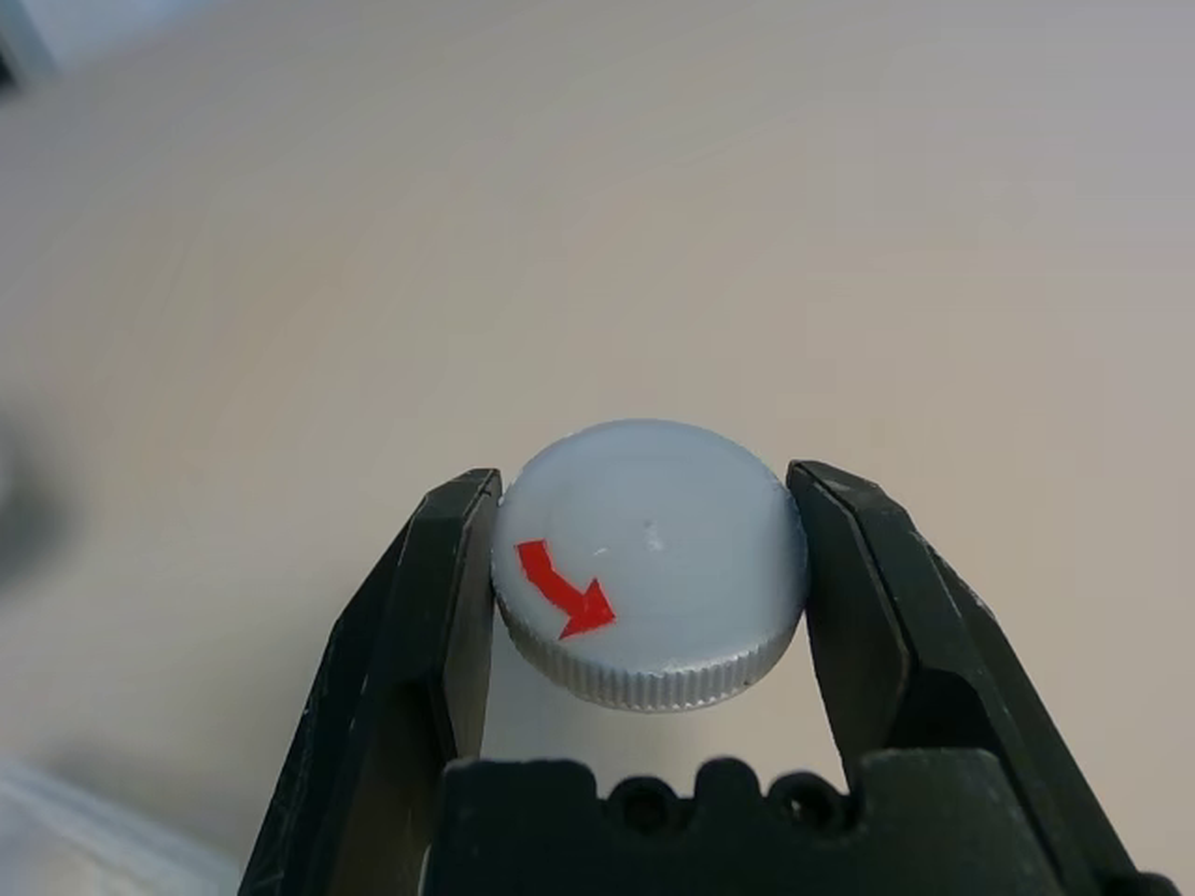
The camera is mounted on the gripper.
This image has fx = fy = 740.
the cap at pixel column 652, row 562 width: 5 centimeters
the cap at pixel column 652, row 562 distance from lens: 11 centimeters
